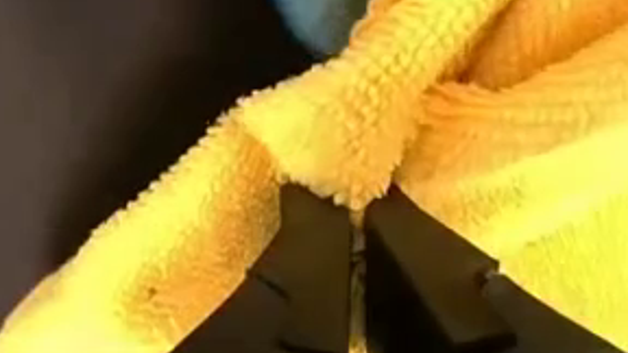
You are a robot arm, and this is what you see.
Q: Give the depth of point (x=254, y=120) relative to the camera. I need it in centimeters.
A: 9.9 cm
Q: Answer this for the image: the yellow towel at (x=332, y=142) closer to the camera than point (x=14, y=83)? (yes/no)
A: yes
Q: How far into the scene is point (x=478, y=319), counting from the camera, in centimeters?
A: 6.7 cm
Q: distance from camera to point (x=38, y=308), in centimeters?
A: 11.0 cm
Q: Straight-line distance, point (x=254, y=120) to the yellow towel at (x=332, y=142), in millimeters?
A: 12 mm
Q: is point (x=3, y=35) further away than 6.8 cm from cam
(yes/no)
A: yes
